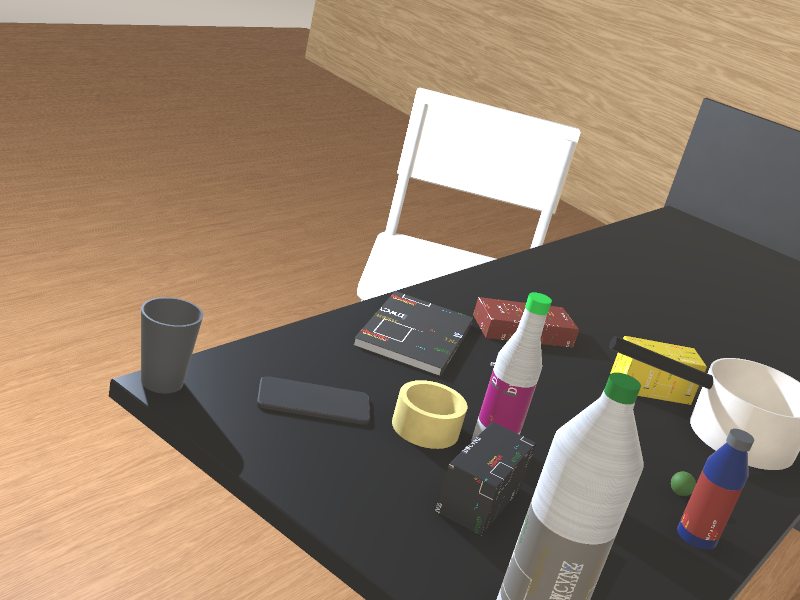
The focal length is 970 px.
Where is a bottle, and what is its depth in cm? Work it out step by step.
Location: (516, 371)
Edge pixels: (500, 424), (541, 294)
Size in pixels = √((541 − 500)² + (424 − 294)²) = 136 px
Actual size ≈ 18.4 cm
Distance = focal length × actual size ÷ size in pixels = 970 × 18.4 ÷ 136 = 131.2 cm
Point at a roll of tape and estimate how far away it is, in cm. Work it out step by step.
Location: (426, 423)
Edge pixels: (396, 406), (462, 423)
Size in pixels = √((462 − 396)² + (423 − 406)²) = 68 px
Actual size ≈ 9.1 cm
Distance = focal length × actual size ÷ size in pixels = 970 × 9.1 ÷ 68 = 129.8 cm
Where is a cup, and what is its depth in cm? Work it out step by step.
Location: (167, 342)
Edge pixels: (172, 298), (172, 392)
Size in pixels = 392 − 298 = 94 px
Actual size ≈ 12.3 cm
Distance = focal length × actual size ÷ size in pixels = 970 × 12.3 ÷ 94 = 126.9 cm
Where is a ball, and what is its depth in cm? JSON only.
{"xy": [683, 483], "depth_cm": 131.2}
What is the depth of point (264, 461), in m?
1.18
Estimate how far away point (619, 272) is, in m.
2.07
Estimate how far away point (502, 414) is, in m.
1.28
